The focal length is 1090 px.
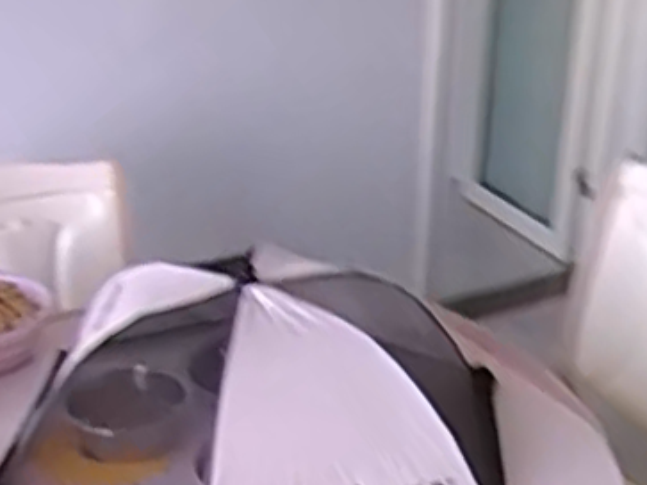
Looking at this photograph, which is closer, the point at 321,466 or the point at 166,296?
the point at 321,466

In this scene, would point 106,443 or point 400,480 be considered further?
point 106,443

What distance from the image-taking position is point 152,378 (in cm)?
132.8

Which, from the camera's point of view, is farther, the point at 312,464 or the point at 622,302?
the point at 622,302

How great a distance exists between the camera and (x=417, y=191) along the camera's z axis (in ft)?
8.988

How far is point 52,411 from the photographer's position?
1.295 metres

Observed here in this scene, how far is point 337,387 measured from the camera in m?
1.170

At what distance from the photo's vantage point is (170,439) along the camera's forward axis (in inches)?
50.30

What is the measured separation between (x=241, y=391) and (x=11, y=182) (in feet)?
2.426

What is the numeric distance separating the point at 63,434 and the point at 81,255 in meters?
0.553

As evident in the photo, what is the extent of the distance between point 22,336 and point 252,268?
1.198 ft

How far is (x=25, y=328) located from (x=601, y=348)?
946 mm

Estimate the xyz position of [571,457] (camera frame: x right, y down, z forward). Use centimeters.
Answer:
(28.6, 25.1, 130.2)

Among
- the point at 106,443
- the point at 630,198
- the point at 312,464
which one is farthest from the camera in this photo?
the point at 630,198

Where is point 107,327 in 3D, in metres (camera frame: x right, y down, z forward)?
(-0.247, 0.097, 1.231)

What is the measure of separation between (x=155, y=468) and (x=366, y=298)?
12.86 inches

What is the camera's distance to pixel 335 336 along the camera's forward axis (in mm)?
1205

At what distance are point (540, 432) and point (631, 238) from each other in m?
0.536

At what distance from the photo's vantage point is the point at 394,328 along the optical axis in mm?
1379

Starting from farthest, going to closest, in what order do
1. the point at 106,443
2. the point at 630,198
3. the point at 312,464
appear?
the point at 630,198
the point at 106,443
the point at 312,464

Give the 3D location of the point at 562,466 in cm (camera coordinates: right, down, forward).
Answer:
(27.5, 26.1, 129.7)

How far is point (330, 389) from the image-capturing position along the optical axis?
3.827 feet
